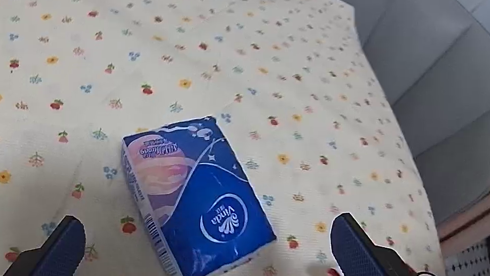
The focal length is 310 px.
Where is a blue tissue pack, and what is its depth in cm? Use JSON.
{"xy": [196, 202], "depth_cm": 13.2}
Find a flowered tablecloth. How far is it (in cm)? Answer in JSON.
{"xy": [4, 35], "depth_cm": 17.5}
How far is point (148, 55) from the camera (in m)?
0.207
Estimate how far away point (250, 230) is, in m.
0.133
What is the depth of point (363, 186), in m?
0.208
